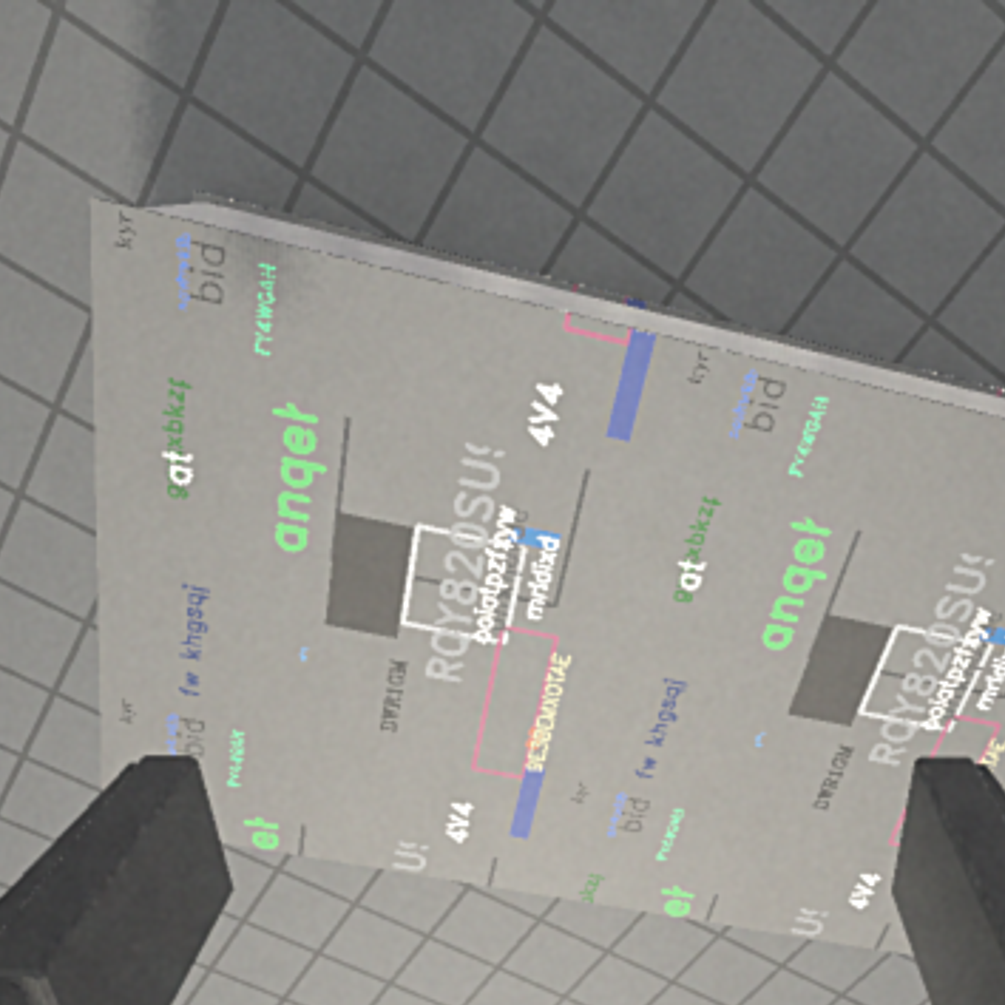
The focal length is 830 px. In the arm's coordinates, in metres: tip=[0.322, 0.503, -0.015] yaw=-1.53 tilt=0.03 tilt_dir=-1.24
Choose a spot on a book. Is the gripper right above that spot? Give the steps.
Book: at (569, 572)
Going straight down, the gripper lands at: (569, 663)
Gap right in the image ≈ 0.001 m
Gap up in the image ≈ 0.019 m
Image right, in the arm's axes = (cos(yaw), sin(yaw)) = (cos(-1.53), sin(-1.53)) = (0.041, -0.999)
Image up, in the arm's axes = (-sin(yaw), cos(yaw)) = (0.999, 0.041)
Move = gap right · image right + gap up · image up = 0.001 · (0.041, -0.999) + 0.019 · (0.999, 0.041) = (0.019, 0.000) m
Goal = tip + move = (0.322, 0.503) + (0.019, 0.000) = (0.341, 0.503) m
Distance to move = √(0.019² + 0.000²) = 0.019 m
Lined up (within 0.02 m)? 0.019 < 0.02, so yes
